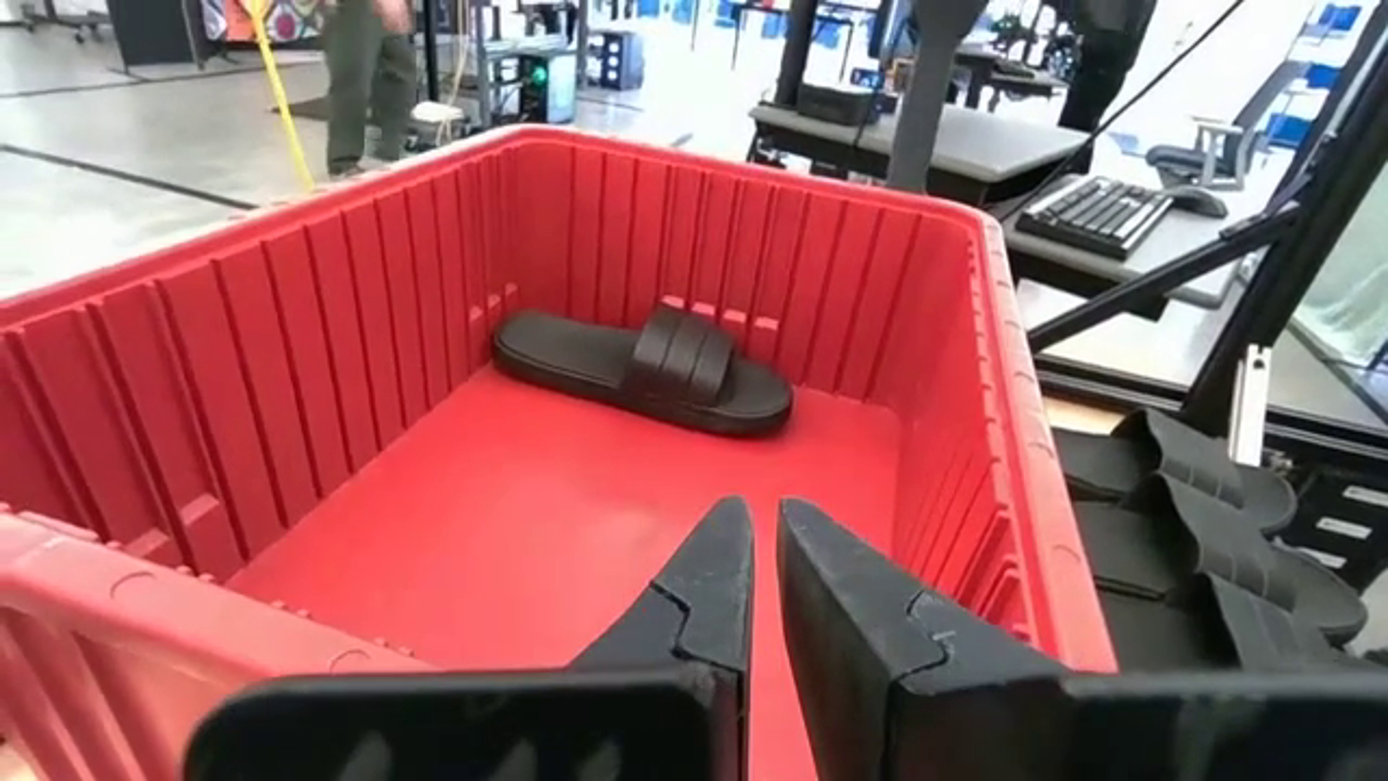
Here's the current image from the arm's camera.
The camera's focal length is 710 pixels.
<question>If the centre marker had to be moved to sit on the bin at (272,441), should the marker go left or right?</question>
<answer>Left.</answer>
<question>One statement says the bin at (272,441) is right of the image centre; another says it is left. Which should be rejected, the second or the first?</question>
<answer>The first.</answer>
